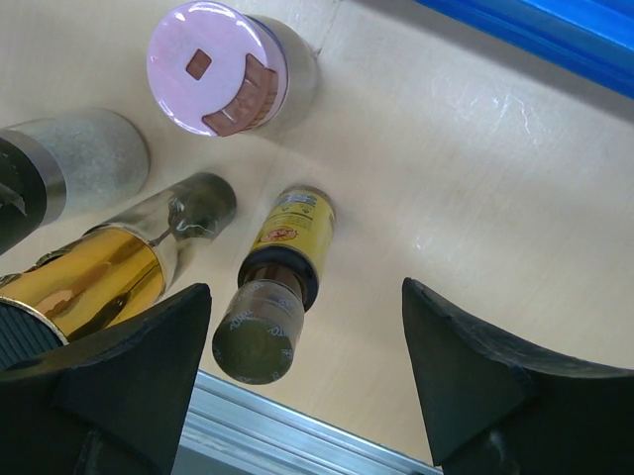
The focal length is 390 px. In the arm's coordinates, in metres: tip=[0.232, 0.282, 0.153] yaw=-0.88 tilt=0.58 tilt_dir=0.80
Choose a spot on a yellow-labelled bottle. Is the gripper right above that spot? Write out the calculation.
Yellow-labelled bottle: pixel (272, 297)
Going straight down, the gripper lands at: (307, 280)
Error right in the image ≈ -0.010 m
Error up in the image ≈ 0.002 m
Image right, in the arm's axes = (cos(yaw), sin(yaw)) = (cos(-0.88), sin(-0.88)) = (0.637, -0.771)
Image up, in the arm's axes = (-sin(yaw), cos(yaw)) = (0.771, 0.637)
Move = error right × image right + error up × image up = -0.010 × (0.637, -0.771) + 0.002 × (0.771, 0.637) = (-0.005, 0.009) m
Target = tip + move = (0.232, 0.282) + (-0.005, 0.009) = (0.227, 0.291) m
Distance to move = √((-0.005)² + 0.009²) = 0.010 m
Lined up (within 0.02 m)? 0.010 < 0.02, so yes
